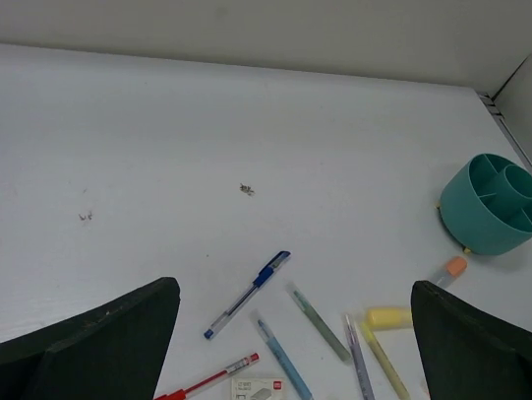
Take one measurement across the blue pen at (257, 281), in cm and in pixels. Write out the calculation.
Actual span ≈ 14.5 cm
Edges: (206, 338), (285, 251)
Span in the image = √((285 − 206)² + (338 − 251)²) = 118 px
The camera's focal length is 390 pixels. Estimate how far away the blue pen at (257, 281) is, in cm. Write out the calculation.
Distance = focal length × actual span ÷ span in the image = 390 × 14.5 ÷ 118 = 47.9 cm
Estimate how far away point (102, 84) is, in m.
0.539
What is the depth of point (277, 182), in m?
0.555
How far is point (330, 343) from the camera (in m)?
0.456
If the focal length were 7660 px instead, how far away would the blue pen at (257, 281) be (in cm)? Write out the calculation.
Distance = focal length × actual span ÷ span in the image = 7660 × 14.5 ÷ 118 = 941.3 cm
